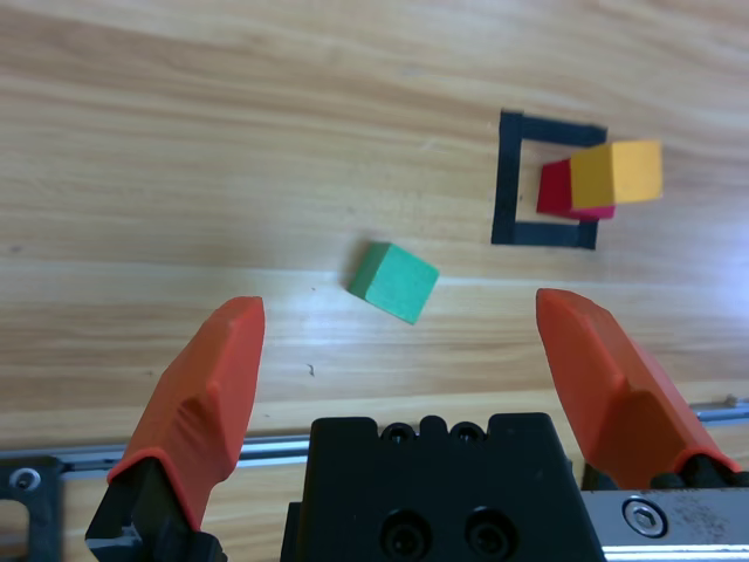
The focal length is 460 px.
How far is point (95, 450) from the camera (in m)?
0.280
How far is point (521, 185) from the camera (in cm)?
36.2
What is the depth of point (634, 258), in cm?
40.3
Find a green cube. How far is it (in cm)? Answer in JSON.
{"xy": [393, 280], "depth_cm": 29.4}
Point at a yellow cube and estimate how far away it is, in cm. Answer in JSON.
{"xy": [614, 172], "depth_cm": 29.1}
